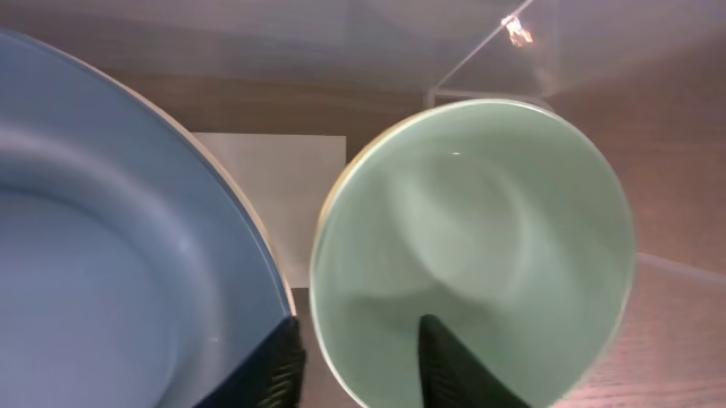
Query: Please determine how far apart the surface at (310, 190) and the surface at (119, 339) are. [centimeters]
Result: Around 9.6 centimeters.
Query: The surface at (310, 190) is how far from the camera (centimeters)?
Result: Around 17.2 centimeters.
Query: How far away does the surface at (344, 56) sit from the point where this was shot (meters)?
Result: Around 0.171 meters.
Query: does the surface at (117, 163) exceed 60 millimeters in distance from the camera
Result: Yep.
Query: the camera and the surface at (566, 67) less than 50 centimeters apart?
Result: Yep.
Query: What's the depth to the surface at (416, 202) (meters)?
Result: Around 0.170 meters.
